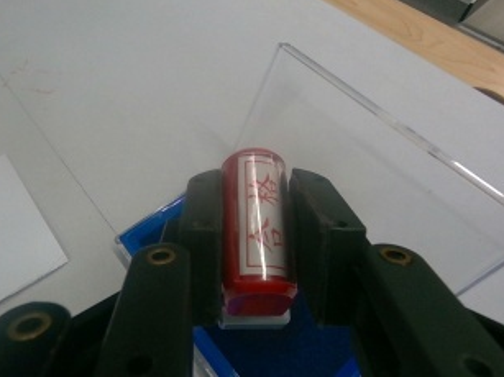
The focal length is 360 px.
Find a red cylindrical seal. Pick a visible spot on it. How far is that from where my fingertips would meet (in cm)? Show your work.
Where the fingertips would meet: at (252, 200), depth ≈ 11.2 cm
Red cylindrical seal: at (260, 289), depth ≈ 8.4 cm
Forward = object depth - fingertip depth = 8.4 - 11.2 = -2.8 cm
Right of the fingertips ≈ 0.0 cm
Down from the fingertips ≈ 1.9 cm
Total distance = sqrt(forward^2 + right^2 + down^2) = sqrt((-2.8)^2 + 0.0^2 + 1.9^2) = 3.4 cm
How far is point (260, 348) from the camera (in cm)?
17.2
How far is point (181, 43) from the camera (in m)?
0.32
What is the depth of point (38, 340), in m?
0.05
